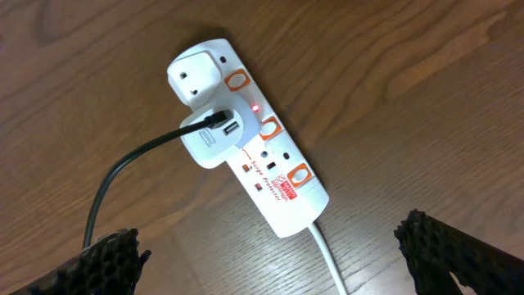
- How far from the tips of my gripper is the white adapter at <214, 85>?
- 7.3 in
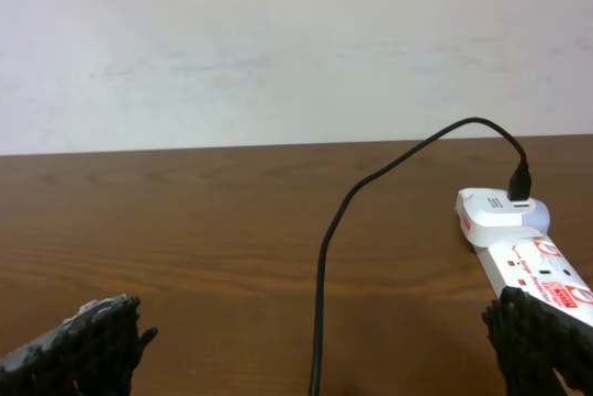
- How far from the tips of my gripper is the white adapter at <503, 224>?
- 10.9 in
